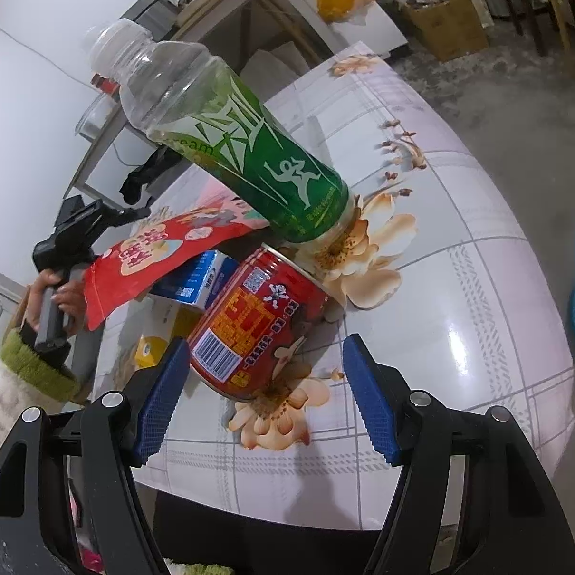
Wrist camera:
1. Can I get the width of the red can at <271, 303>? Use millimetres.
Around 58 mm.
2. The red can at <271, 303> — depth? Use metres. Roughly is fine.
Around 0.17 m.
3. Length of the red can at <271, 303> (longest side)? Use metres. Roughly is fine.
Around 0.09 m.
